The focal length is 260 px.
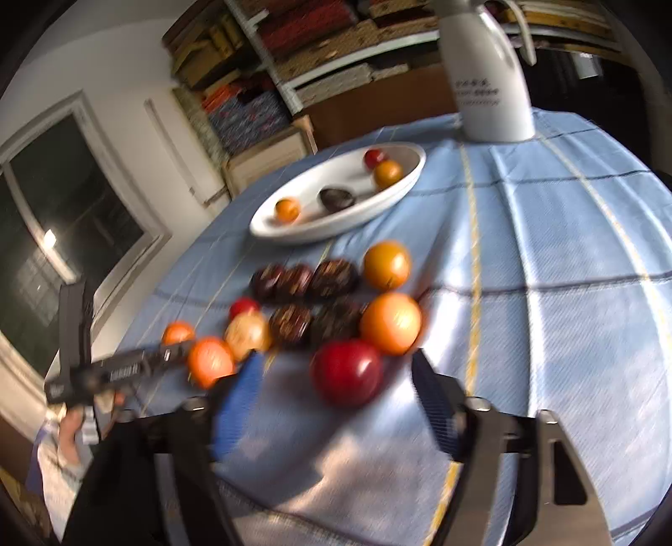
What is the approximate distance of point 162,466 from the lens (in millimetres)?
152

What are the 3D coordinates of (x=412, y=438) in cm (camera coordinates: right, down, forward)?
(3.9, 8.1, 11.6)

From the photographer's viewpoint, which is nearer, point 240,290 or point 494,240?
point 494,240

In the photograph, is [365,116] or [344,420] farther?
[365,116]

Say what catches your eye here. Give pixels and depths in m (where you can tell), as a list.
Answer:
- white jug (487,83)
- red fruit (346,372): 0.126 m

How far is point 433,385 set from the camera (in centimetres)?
8.7

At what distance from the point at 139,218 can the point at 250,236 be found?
119.6 centimetres

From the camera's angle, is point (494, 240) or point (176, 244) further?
point (176, 244)

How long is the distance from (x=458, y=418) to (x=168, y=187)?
5.272ft

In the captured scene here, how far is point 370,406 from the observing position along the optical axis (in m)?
0.14

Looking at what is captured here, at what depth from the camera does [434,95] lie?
0.86 metres

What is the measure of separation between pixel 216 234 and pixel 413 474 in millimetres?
569

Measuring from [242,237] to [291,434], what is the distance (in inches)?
14.76

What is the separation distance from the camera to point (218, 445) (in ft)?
0.20

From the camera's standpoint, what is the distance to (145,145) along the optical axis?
0.99m

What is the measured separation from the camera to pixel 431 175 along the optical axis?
0.31 m

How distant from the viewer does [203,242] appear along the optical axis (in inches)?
20.94

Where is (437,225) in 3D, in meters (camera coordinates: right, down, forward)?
(0.096, -0.059, 0.233)
